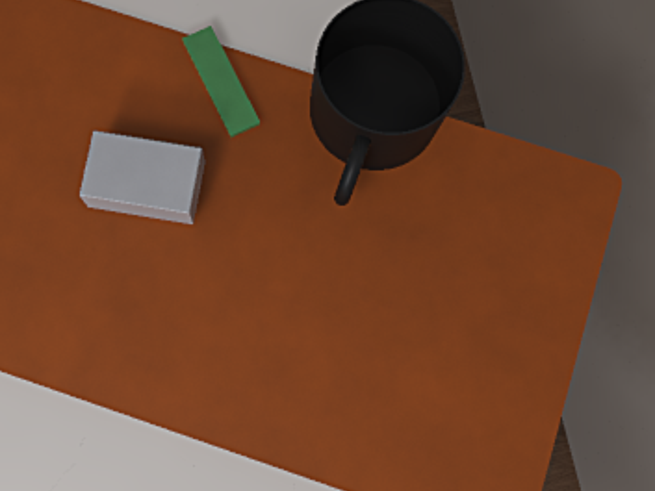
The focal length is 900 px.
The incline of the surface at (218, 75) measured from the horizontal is 0°.
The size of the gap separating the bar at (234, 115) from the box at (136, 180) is 0.025 meters.
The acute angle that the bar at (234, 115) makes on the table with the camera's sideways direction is 63°.
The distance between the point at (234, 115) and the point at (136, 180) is 0.087 meters.
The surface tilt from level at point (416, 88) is 0°.
